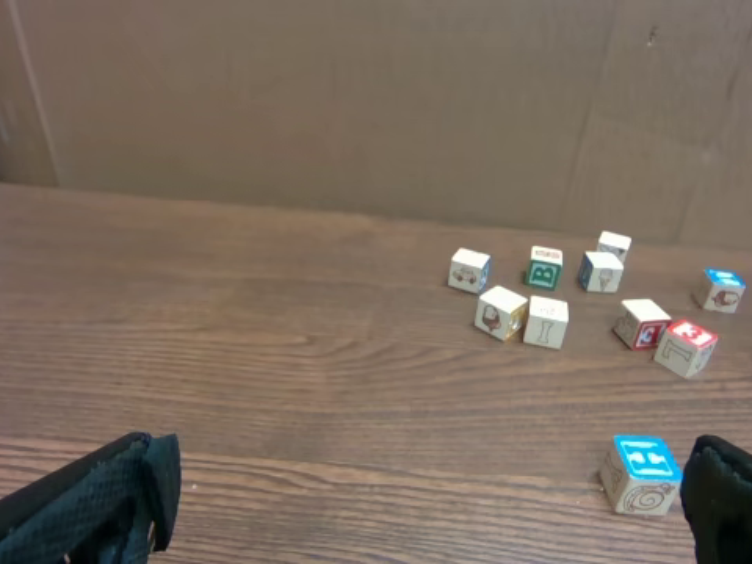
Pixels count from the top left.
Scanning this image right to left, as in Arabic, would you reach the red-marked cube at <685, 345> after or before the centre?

Before

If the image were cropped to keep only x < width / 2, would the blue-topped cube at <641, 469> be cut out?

Yes

